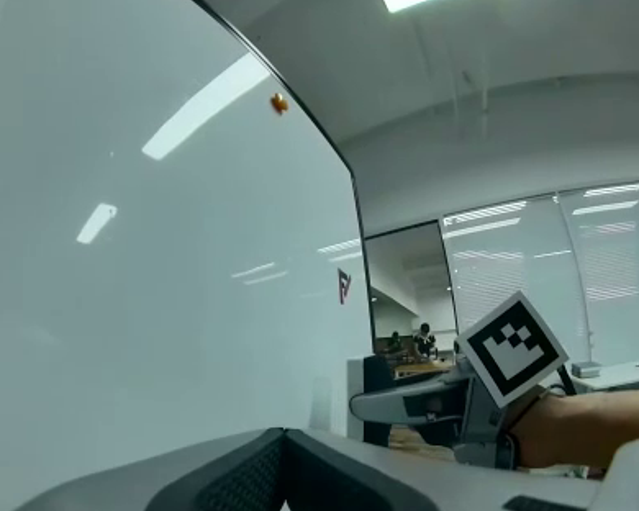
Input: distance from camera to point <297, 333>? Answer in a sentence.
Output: Point <297, 333> sits about 9.7 inches away.
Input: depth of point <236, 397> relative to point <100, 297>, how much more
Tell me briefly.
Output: Roughly 2.3 inches farther from the camera.
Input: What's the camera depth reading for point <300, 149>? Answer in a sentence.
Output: I'd say 14.7 inches.
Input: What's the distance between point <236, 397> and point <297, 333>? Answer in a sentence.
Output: It's about 4.0 inches.
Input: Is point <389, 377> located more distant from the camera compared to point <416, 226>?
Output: No
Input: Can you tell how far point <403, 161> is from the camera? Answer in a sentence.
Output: That's 103.4 inches.
